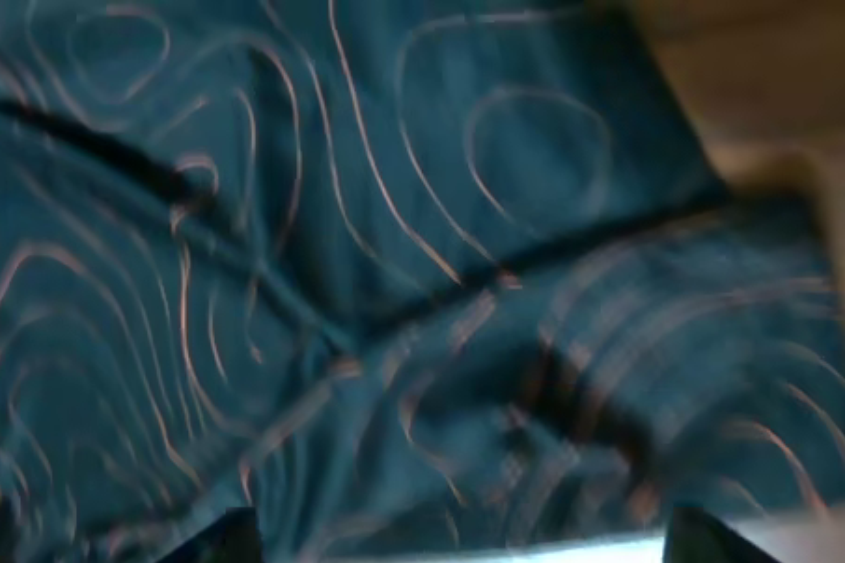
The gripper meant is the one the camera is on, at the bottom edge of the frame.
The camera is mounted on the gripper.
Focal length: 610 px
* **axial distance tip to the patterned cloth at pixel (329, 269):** 0.127 m.
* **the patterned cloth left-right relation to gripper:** Left.
